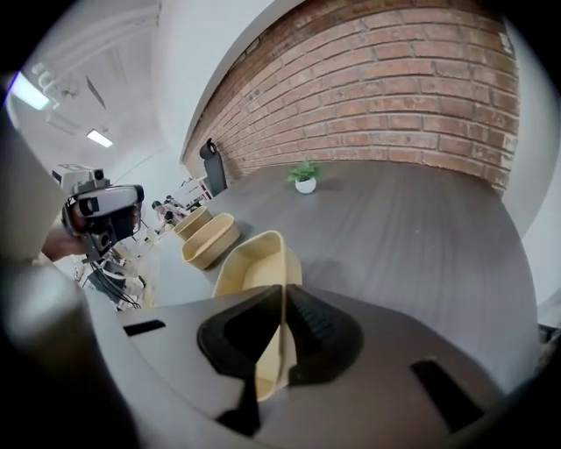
Estimate the distance between the camera and the point at x=348, y=264. -> approx. 19.0 cm
Find the distance between the point at x=385, y=140 and the camera. -> approx. 36.2 cm
The point at x=385, y=140 and the point at x=244, y=165: distance? -> approx. 108.6 cm
